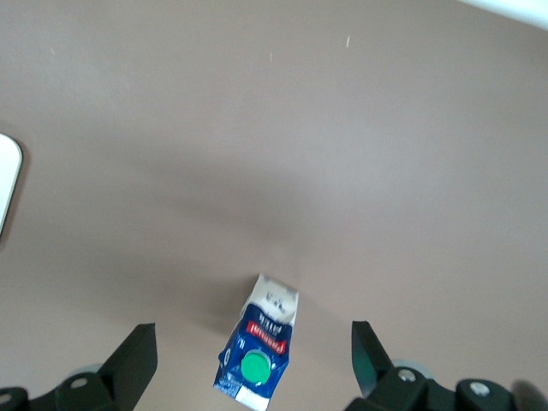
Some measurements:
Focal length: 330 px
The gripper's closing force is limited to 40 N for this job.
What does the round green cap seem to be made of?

Probably plastic

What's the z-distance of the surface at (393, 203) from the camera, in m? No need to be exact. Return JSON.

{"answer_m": 0.54}

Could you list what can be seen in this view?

There is a blue and white carton with a green cap, two black gripper fingers, a plain greyish-beige surface and part of a white object at the left edge.

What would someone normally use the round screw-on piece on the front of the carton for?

It is normally used to close the carton and to open it for pouring.

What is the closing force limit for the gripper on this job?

The gripper's closing force is limited to 40 N.

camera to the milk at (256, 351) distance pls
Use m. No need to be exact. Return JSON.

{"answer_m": 0.39}

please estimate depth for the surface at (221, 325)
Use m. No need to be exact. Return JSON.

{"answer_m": 0.58}

